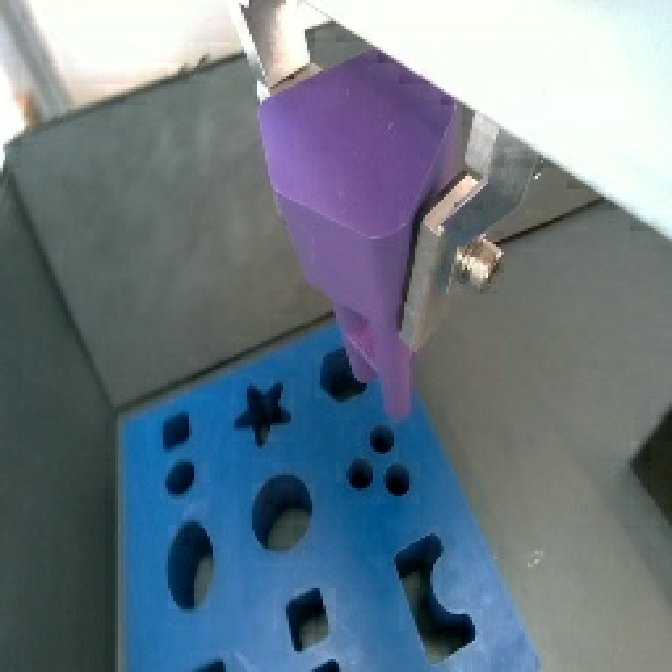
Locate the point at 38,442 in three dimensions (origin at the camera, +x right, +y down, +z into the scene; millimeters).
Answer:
(-220, 59, 308)

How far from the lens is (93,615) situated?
300 millimetres

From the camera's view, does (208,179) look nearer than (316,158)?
No

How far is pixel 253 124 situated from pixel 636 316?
396 millimetres

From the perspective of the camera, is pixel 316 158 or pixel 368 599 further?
pixel 368 599

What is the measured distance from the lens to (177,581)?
28.4 centimetres

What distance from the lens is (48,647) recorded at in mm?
260

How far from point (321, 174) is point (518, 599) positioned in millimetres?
279

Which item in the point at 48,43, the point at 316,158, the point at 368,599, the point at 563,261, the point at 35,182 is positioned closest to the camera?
the point at 316,158

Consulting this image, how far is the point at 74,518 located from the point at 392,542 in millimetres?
243

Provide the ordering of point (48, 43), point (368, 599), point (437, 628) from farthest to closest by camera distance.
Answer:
1. point (48, 43)
2. point (437, 628)
3. point (368, 599)

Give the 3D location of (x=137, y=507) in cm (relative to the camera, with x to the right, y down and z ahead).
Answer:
(-14.1, 9.4, 30.2)

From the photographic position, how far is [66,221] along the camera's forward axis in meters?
0.382

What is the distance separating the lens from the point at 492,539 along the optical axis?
1.018ft

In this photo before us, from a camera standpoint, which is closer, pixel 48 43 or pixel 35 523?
pixel 35 523

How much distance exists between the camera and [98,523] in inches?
13.28

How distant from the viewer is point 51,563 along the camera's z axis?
283 mm

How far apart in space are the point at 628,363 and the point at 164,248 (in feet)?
1.446

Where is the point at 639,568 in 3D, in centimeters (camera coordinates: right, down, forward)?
(22.1, 12.2, 28.9)

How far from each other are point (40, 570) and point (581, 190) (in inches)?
22.47

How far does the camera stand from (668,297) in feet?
1.307

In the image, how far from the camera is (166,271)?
402mm

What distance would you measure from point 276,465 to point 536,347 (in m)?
0.258
